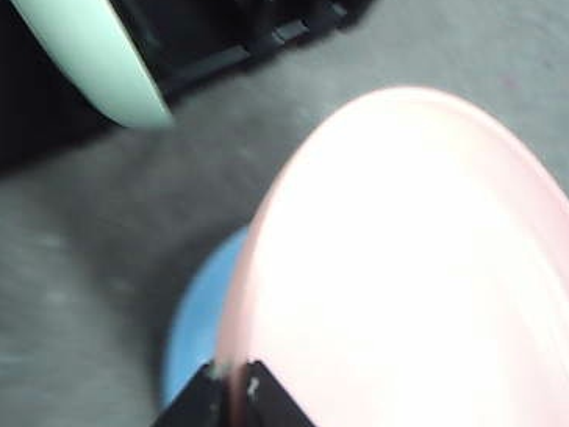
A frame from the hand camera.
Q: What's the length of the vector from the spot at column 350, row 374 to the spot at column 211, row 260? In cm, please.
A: about 25 cm
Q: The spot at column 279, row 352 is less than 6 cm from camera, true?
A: no
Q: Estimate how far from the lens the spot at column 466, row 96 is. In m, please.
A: about 0.50 m
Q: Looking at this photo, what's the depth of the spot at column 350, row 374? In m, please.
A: about 0.16 m
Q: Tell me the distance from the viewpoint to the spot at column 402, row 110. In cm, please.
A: about 20 cm
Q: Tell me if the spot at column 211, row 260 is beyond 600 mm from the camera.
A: no
